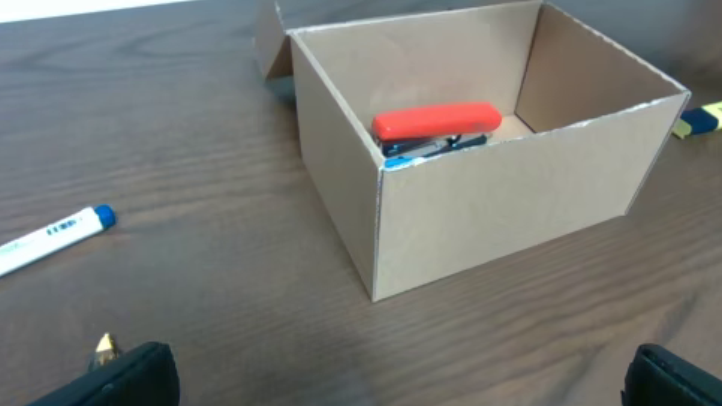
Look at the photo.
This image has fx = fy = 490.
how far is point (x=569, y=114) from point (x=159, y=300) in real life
Best guess: 29.7 cm.
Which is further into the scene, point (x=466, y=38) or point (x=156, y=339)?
Point (x=466, y=38) is farther.
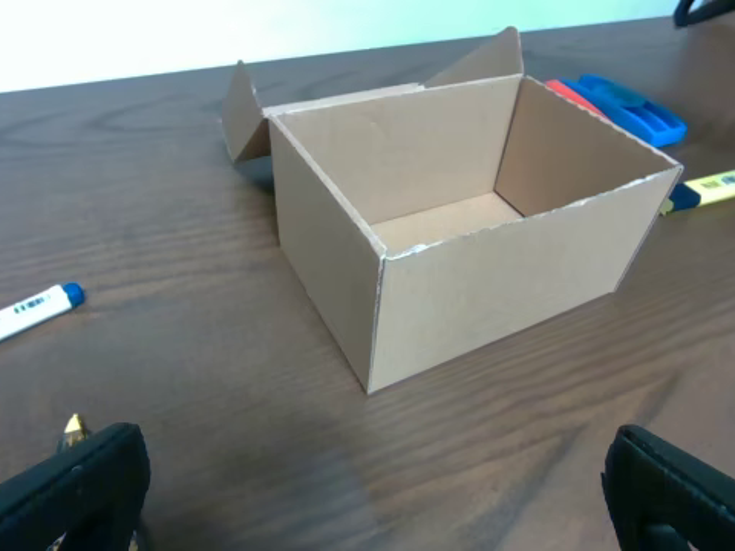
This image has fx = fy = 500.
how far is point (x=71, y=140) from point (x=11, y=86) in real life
Best guess: 13.4 cm.
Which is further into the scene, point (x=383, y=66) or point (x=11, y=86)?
Point (x=383, y=66) is farther.
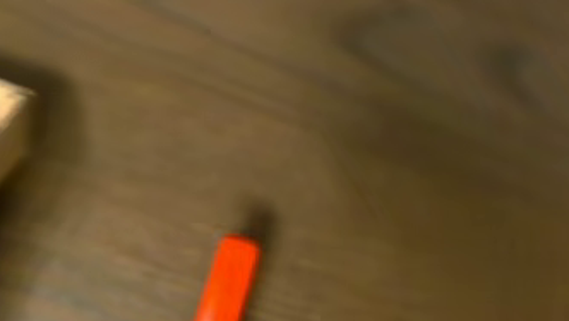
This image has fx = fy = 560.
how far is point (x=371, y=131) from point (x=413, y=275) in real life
Best guess: 8.6 cm.
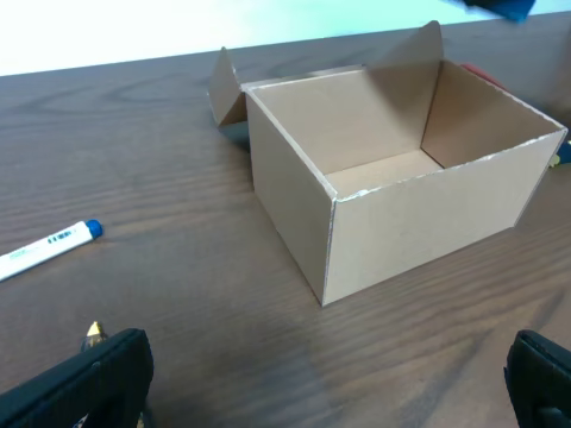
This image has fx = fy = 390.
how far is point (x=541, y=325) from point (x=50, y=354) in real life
Best guess: 32.0 cm.
